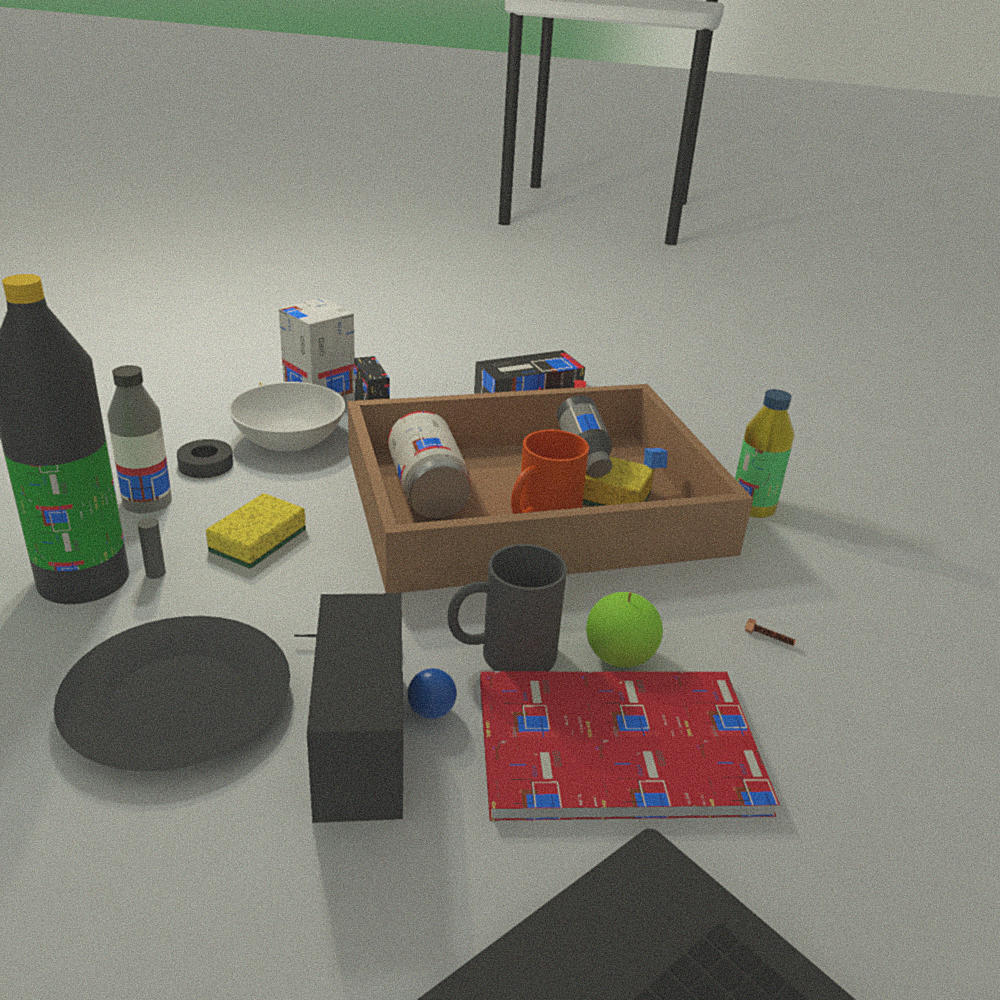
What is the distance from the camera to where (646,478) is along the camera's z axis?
113.0 centimetres

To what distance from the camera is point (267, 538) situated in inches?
39.64

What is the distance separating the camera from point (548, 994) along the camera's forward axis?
60.8cm

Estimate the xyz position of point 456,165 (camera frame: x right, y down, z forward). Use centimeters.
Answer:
(-12.2, -93.5, 267.2)

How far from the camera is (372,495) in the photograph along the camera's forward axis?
39.93 inches

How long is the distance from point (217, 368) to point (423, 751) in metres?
0.827

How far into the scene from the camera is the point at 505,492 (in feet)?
3.793

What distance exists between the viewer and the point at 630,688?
854mm

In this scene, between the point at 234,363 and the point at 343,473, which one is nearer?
the point at 343,473

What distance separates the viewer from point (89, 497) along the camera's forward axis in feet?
2.913

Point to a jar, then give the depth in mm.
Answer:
[429,465], 1055 mm

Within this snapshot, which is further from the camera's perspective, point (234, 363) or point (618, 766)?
point (234, 363)

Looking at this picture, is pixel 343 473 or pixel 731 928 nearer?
pixel 731 928

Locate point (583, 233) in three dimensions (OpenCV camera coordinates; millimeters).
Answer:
(188, -602, 2157)

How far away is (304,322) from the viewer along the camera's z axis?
1.253 m

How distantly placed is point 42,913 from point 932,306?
1796 mm

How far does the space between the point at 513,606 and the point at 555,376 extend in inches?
23.39

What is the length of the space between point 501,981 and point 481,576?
1.459 ft
